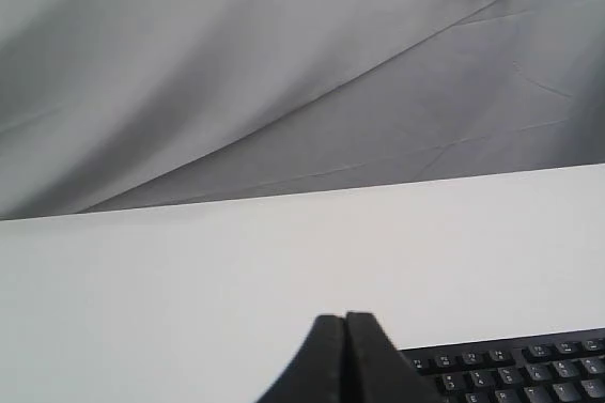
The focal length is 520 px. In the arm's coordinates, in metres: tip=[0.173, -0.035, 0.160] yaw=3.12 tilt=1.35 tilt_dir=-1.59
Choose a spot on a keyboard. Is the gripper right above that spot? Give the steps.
Keyboard: pixel (578, 400)
Where the gripper would land: below the image
Error right in the image: about 0.141 m
Error up in the image: about 0.135 m
Image right, in the arm's axes = (cos(yaw), sin(yaw)) = (cos(3.12), sin(3.12)) = (-1.000, 0.022)
Image up, in the arm's axes = (-sin(yaw), cos(yaw)) = (-0.022, -1.000)
Move = error right * image right + error up * image up = 0.141 * (-1.000, 0.022) + 0.135 * (-0.022, -1.000) = (-0.144, -0.132) m
Target = tip + move = (0.173, -0.035) + (-0.144, -0.132) = (0.029, -0.167) m
Distance to move = sqrt((-0.144)^2 + (-0.132)^2) = 0.195 m
Lined up (within 0.02 m)? 0.195 >= 0.02, so no
